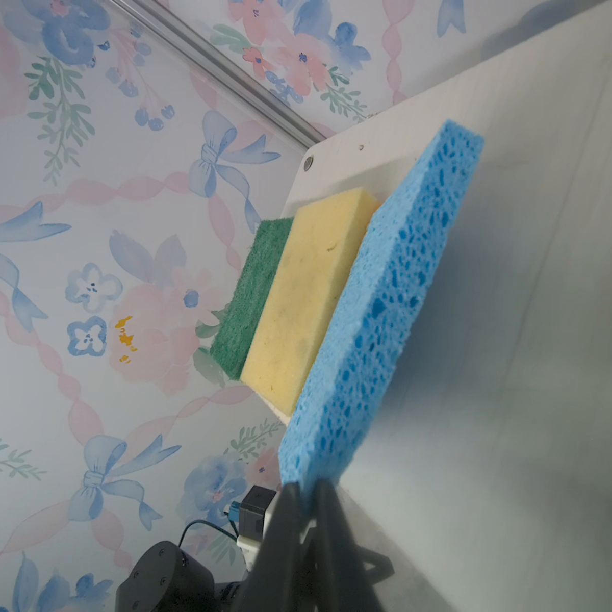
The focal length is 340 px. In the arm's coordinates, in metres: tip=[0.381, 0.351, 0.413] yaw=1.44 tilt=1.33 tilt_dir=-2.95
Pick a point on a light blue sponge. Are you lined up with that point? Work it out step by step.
Light blue sponge: pixel (396, 264)
Going straight down, the gripper lands at: (409, 521)
Error right in the image ≈ 0.045 m (as if seen from straight overhead; perspective puts the point's pixel left of the landing spot)
Error up in the image ≈ 0.049 m
Image right, in the arm's axes = (cos(yaw), sin(yaw)) = (cos(1.44), sin(1.44)) = (0.130, 0.991)
Image up, in the arm's axes = (-sin(yaw), cos(yaw)) = (-0.991, 0.130)
Move = error right × image right + error up × image up = 0.045 × (0.130, 0.991) + 0.049 × (-0.991, 0.130) = (-0.043, 0.051) m
Goal = tip + move = (0.381, 0.351) + (-0.043, 0.051) = (0.338, 0.402) m
Length of the move = √((-0.043)² + 0.051²) = 0.067 m
Lined up (within 0.02 m)? 0.067 ≥ 0.02, so no
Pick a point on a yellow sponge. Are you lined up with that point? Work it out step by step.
Yellow sponge: pixel (331, 222)
Going straight down, the gripper lands at: (409, 521)
Error right in the image ≈ -0.002 m
Error up in the image ≈ 0.135 m
Image right, in the arm's axes = (cos(yaw), sin(yaw)) = (cos(1.44), sin(1.44)) = (0.130, 0.991)
Image up, in the arm's axes = (-sin(yaw), cos(yaw)) = (-0.991, 0.130)
Move = error right × image right + error up × image up = -0.002 × (0.130, 0.991) + 0.135 × (-0.991, 0.130) = (-0.134, 0.016) m
Goal = tip + move = (0.381, 0.351) + (-0.134, 0.016) = (0.247, 0.367) m
Length of the move = √((-0.134)² + 0.016²) = 0.135 m
Lined up (within 0.02 m)? 0.135 ≥ 0.02, so no
